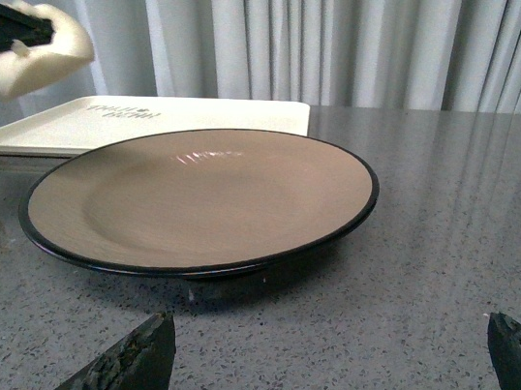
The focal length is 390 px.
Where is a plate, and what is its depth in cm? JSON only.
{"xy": [204, 198], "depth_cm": 29.4}
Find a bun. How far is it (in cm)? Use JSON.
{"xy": [35, 58], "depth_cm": 23.7}
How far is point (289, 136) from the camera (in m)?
0.33
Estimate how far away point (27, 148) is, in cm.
42.7
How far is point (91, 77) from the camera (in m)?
0.71
